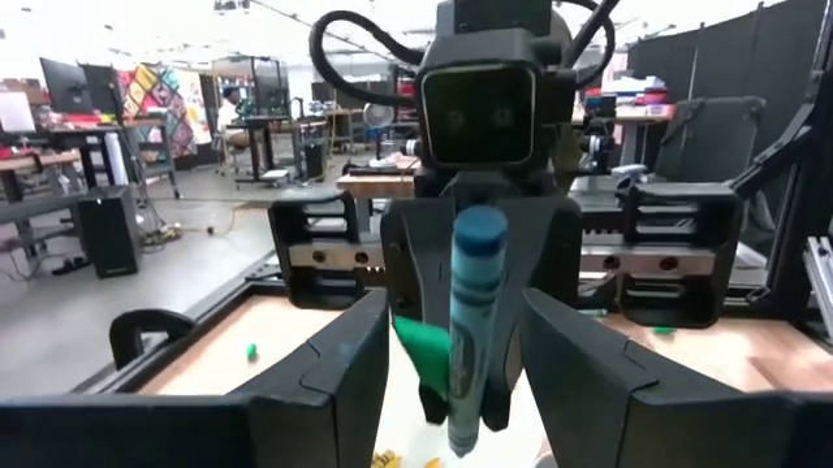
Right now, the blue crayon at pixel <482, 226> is 3.9 centimeters from the gripper tips.
